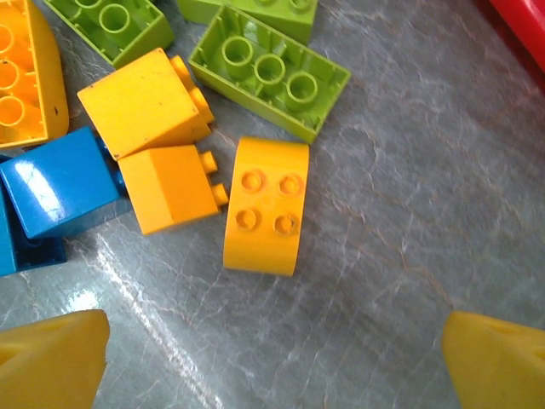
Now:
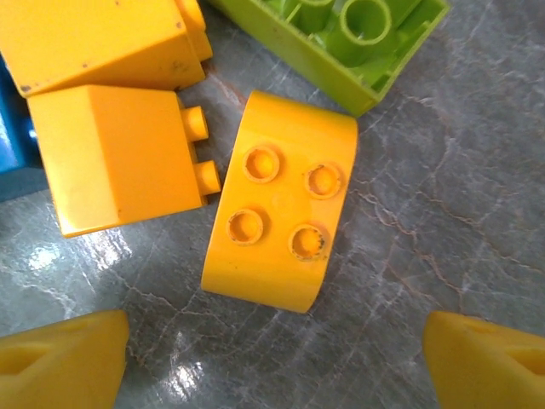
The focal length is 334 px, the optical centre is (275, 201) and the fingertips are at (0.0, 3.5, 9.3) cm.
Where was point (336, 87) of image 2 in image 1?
[293, 128]
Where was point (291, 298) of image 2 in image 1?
[280, 264]
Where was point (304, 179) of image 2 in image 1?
[277, 186]
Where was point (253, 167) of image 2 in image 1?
[246, 183]
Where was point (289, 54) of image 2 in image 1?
[261, 111]
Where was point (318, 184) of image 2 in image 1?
[286, 188]
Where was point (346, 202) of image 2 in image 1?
[308, 198]
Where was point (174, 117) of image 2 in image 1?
[195, 160]
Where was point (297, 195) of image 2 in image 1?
[274, 196]
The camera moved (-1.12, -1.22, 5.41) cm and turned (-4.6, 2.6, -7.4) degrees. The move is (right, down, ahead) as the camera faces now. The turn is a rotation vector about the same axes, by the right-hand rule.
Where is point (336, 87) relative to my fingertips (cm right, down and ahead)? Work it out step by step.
In image 1: (293, 128)
Lens distortion: small
With the camera's turn undone = (293, 128) rotated by (4.6, -2.6, 7.4) degrees = (289, 102)
Parallax in x = 289 - 336 = -47 px
Pixels from centre = 289 - 275 = 14 px
Depth = (focal length · move right - pixels from centre · move ahead) / parallax = (334 · (-1.12) - 14 · 5.41) / (-47) = (-374.08 - 75.74) / (-47) = -449.82 / (-47) = 9.6 cm
Right of the camera = (x - centre x) · depth / focal length = (336 - 275) · 9.6 / 334 = 1.8 cm
Down from the camera = (y - centre y) · depth / focal length = (87 - 201) · 9.6 / 334 = -3.3 cm
Offset = (right, down, depth) - fingertips = (1.8, -3.3, 9.6) - (0.0, 3.5, 9.3) = (1.8, -6.8, 0.3) cm
Between the fingers? no
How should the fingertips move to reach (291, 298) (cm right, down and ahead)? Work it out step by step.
In image 1: (280, 264)
Lens distortion: small
With the camera's turn undone = (280, 264) rotated by (4.6, -2.6, 7.4) degrees = (259, 236)
Parallax in y = 236 - 298 = -62 px
Pixels from centre = 236 - 201 = 35 px
Depth = (focal length · move down - pixels from centre · move ahead) / parallax = (334 · (-1.22) - 35 · 5.41) / (-62) = (-407.48 - 189.35) / (-62) = -596.83 / (-62) = 9.6 cm
Right of the camera = (x - centre x) · depth / focal length = (291 - 275) · 9.6 / 334 = 0.5 cm
Down from the camera = (y - centre y) · depth / focal length = (298 - 201) · 9.6 / 334 = 2.8 cm
Offset = (right, down, depth) - fingertips = (0.5, 2.8, 9.6) - (0.0, 3.5, 9.3) = (0.5, -0.7, 0.3) cm
Between the fingers? maybe
